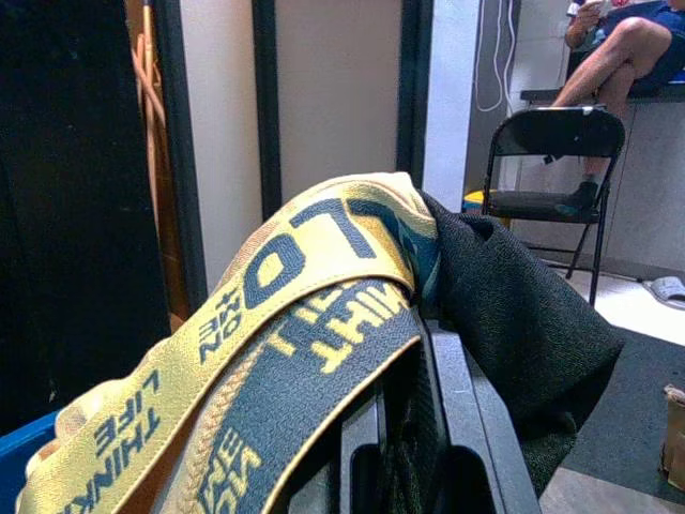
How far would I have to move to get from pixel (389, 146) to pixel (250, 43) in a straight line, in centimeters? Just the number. 35.5
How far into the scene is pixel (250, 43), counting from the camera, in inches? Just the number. 33.9
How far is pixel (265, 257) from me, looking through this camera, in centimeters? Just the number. 9.2
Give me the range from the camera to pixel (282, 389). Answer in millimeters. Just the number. 70
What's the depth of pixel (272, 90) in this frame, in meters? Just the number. 0.884
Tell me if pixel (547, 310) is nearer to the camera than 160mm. Yep
